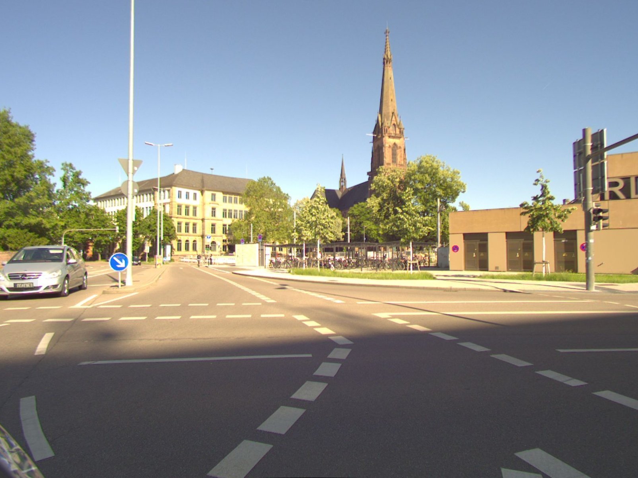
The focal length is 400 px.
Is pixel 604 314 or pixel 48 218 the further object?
pixel 48 218

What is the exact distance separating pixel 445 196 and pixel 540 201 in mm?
56315

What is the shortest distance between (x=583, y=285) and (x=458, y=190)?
61015mm

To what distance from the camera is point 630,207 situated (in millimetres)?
25099

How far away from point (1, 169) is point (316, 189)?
175 ft

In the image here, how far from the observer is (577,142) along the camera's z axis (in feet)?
55.0

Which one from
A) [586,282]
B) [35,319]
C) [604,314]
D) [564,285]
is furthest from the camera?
[586,282]

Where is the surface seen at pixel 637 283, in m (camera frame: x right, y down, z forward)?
(14.00, 1.90, 17.75)

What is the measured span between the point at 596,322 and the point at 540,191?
15.9 meters

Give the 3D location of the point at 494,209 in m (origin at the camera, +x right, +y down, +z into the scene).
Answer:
(12.93, -2.09, 29.58)

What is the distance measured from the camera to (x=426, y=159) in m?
78.7

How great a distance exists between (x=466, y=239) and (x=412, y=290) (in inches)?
687

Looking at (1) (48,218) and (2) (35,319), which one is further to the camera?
(1) (48,218)

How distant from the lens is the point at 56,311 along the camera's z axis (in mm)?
8959

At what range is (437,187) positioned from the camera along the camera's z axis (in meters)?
76.5

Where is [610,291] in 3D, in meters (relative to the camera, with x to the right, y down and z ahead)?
(10.97, 1.93, 15.18)

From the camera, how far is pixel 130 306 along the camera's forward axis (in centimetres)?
971

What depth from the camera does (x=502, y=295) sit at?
13.1 meters

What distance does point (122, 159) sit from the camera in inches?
568

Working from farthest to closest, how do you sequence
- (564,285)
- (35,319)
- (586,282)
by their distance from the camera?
(586,282) → (564,285) → (35,319)

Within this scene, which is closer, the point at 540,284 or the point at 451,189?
the point at 540,284

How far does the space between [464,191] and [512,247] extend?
1862 inches

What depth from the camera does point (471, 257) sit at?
101 feet
